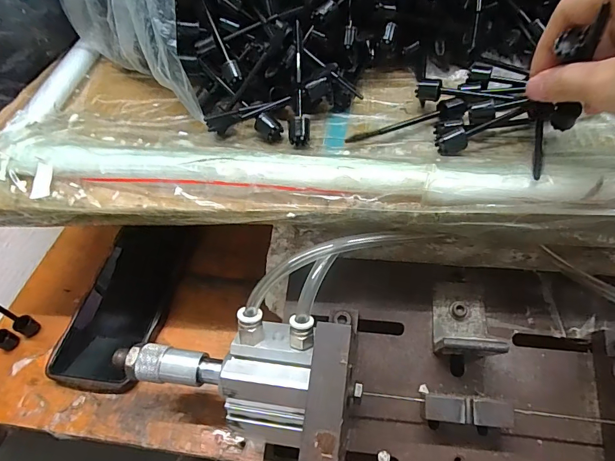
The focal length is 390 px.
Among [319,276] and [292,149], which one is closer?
[319,276]

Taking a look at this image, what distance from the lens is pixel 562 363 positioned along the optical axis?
251mm

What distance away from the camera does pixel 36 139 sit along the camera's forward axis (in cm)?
28.9

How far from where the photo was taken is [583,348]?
25.1 centimetres

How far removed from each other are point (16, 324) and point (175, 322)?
13.4 centimetres

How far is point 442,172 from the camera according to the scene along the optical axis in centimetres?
21.8

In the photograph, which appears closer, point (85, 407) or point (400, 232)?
point (400, 232)

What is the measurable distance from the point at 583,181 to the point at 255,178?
184mm

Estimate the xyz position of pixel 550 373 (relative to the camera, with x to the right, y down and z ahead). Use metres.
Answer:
(0.160, 0.094, 0.251)

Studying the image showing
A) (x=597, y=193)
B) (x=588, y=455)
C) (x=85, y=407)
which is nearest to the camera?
(x=597, y=193)

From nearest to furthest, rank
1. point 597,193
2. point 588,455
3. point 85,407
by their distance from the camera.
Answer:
point 597,193, point 588,455, point 85,407

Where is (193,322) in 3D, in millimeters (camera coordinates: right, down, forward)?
(-100, 82, 356)

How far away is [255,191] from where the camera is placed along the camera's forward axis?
0.242 m

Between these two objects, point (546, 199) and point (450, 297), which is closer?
point (546, 199)

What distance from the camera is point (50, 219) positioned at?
273 millimetres

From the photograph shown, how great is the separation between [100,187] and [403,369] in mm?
238

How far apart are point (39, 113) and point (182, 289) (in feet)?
0.589

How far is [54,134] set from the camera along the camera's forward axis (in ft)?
0.960

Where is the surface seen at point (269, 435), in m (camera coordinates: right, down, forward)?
(-0.023, 0.123, 0.237)

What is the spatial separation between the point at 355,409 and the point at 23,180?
271 millimetres

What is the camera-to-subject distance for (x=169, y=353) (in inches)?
10.17

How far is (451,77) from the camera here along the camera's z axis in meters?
0.300
